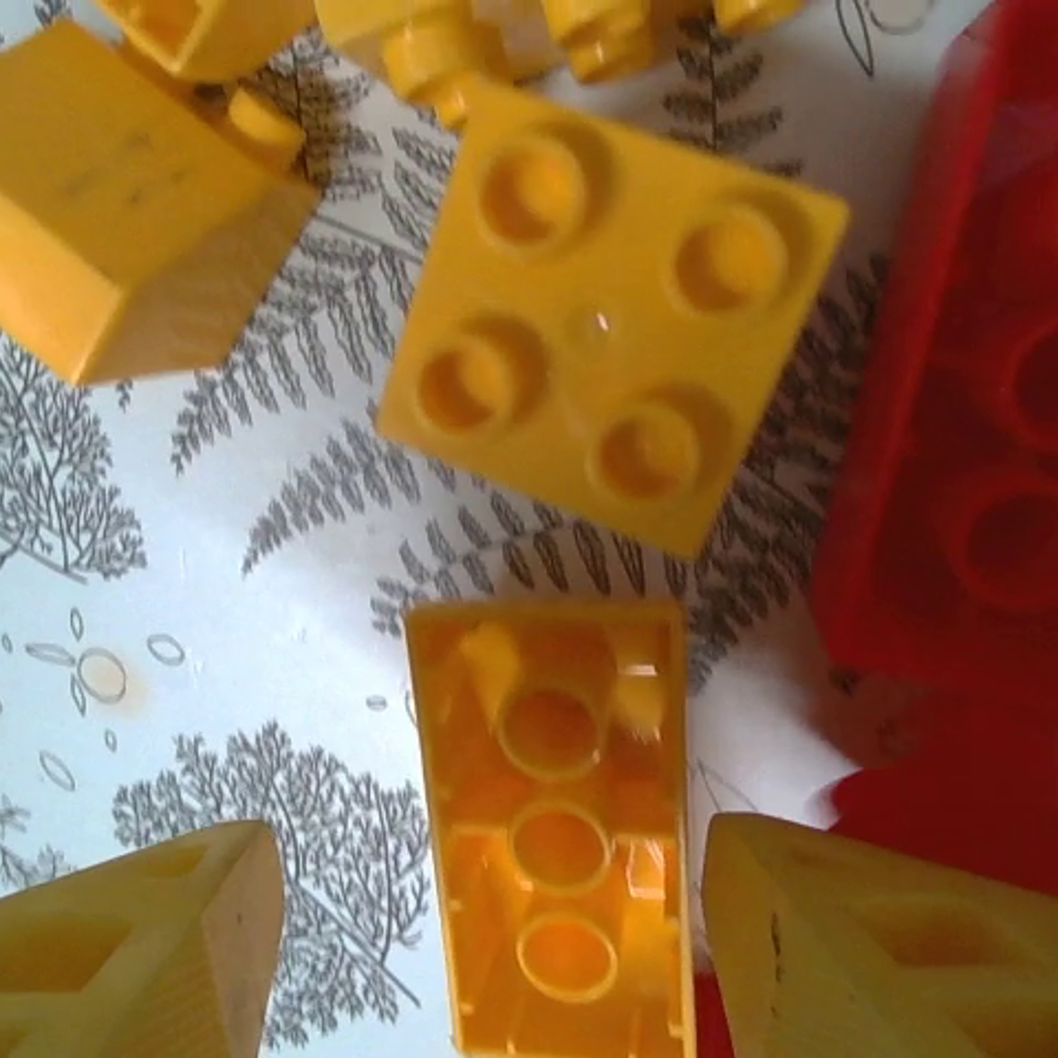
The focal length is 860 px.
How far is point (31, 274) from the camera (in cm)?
9.0
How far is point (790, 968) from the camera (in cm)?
7.1
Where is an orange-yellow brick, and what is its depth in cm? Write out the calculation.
Pixel: (552, 706)
Edges: (433, 834), (684, 828)
Size in the image = √((684 - 433)² + (834 - 828)²) = 251 px
Actual size ≈ 3.0 cm
Distance = focal length · actual size / size in the image = 860 · 3.0 / 251 = 10.3 cm
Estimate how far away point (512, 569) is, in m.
0.120
